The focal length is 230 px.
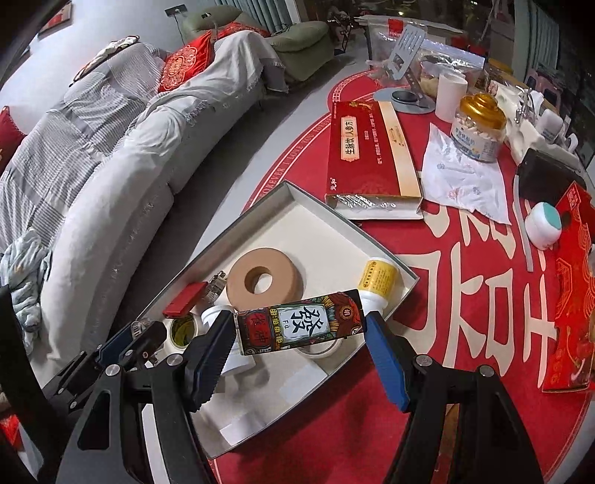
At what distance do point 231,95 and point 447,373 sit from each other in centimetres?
121.5

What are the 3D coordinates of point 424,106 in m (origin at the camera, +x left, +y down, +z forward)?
(-0.274, -0.327, 0.372)

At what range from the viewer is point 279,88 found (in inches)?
46.11

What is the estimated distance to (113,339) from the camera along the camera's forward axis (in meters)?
0.138

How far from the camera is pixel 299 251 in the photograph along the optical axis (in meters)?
0.277

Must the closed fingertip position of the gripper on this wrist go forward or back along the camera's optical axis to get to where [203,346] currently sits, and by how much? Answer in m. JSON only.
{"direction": "back", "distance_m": 0.047}

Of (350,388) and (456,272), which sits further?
(456,272)

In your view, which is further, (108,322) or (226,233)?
(108,322)

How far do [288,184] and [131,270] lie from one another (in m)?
0.781

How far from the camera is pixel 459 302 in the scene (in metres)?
0.206

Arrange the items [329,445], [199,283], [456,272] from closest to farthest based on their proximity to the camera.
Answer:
1. [329,445]
2. [456,272]
3. [199,283]

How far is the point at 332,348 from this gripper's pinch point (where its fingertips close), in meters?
0.082

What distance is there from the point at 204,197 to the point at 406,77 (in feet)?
3.178

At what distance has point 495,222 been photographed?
0.233m

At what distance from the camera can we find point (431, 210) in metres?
0.264

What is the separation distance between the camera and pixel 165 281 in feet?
2.777

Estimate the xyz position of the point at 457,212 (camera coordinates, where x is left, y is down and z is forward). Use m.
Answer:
(-0.214, -0.058, 0.255)

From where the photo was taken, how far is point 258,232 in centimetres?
30.4

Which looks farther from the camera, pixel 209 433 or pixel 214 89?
pixel 214 89

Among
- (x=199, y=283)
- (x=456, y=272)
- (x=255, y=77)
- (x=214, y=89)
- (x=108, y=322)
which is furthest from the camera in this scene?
(x=255, y=77)

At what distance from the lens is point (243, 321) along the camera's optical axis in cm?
11.0

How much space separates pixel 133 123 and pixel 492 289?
4.196ft

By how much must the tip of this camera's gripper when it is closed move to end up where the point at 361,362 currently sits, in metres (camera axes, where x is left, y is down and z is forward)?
(-0.060, 0.071, 0.077)

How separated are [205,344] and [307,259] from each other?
0.195m

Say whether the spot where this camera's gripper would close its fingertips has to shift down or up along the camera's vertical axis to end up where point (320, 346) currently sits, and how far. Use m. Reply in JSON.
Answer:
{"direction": "down", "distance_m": 0.056}

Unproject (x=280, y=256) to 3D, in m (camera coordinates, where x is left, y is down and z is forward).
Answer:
(0.023, 0.002, 0.258)

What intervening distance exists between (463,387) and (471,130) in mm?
381
